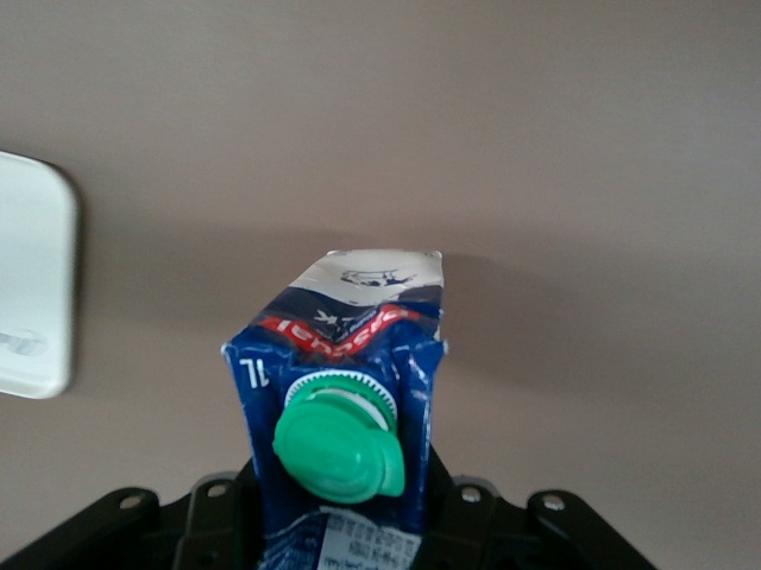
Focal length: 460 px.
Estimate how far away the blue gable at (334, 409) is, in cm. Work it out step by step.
Physical span ≈ 4.8 cm
Opposite edges: (243, 409), (431, 409)
Apparent span = 431 − 243 = 188 px
Depth = focal length × physical span ÷ apparent span = 460 × 4.8 ÷ 188 = 11.7 cm
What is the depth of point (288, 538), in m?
0.121
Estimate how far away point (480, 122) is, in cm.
34.8
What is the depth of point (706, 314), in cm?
39.3
